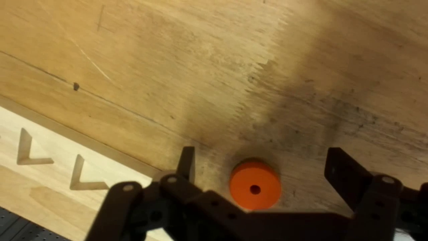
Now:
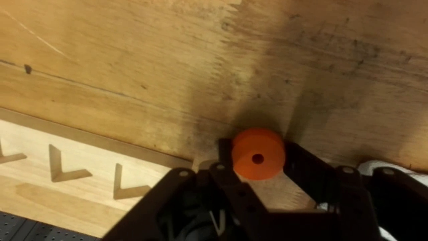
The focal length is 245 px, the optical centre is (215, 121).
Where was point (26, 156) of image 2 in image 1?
[53, 162]
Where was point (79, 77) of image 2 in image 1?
[118, 100]
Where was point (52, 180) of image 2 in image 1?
[71, 187]
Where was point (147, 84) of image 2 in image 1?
[176, 115]
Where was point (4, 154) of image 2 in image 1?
[30, 156]
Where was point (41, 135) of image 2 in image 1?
[72, 145]
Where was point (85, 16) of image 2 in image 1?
[137, 53]
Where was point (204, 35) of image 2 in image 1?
[232, 83]
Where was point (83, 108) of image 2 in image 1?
[114, 126]
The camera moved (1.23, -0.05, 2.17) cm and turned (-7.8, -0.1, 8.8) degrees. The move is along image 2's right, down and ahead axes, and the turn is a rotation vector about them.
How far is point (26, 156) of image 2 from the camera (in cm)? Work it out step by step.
Same point in image 1: (53, 162)
Lens distortion: small
Corrected for the turn = (53, 162) rotated by (7.8, 0.1, -8.8) degrees = (62, 152)
Parallax in x = 62 − 26 = 36 px
Pixels from centre = 62 − 215 = -153 px
Depth = (focal length × move right − pixels from centre × move ahead) ÷ parallax = (245 × 1.23 − (-153) × 2.17) ÷ 36 = (301.35 − (-332.01)) ÷ 36 = 633.36 ÷ 36 = 17.6 cm
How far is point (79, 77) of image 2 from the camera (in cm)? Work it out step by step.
Same point in image 1: (118, 100)
Lens distortion: small
Corrected for the turn = (118, 100) rotated by (7.8, 0.1, -8.8) degrees = (112, 81)
Parallax in x = 112 − 79 = 33 px
Pixels from centre = 112 − 215 = -103 px
Depth = (focal length × move right − pixels from centre × move ahead) ÷ parallax = (245 × 1.23 − (-103) × 2.17) ÷ 33 = (301.35 − (-223.51)) ÷ 33 = 524.86 ÷ 33 = 15.9 cm
